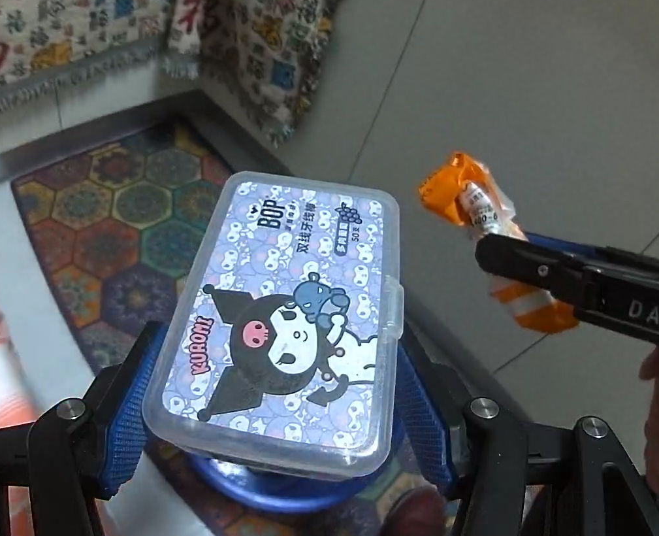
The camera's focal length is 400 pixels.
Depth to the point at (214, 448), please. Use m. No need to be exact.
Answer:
It's about 0.09 m away.
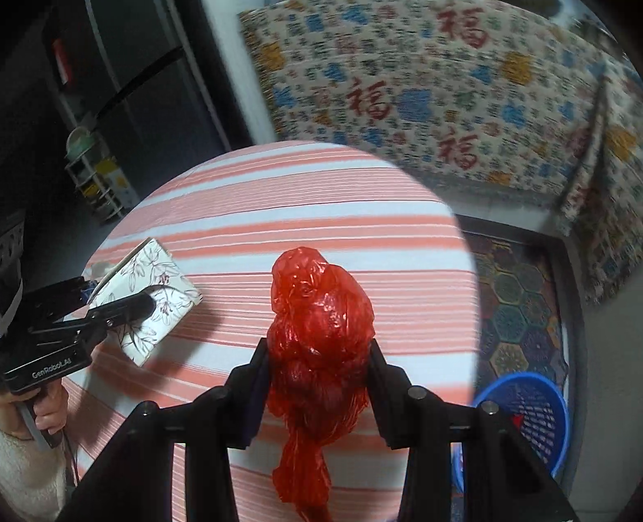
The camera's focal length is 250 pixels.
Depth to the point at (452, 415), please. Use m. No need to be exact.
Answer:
It's about 0.06 m away.
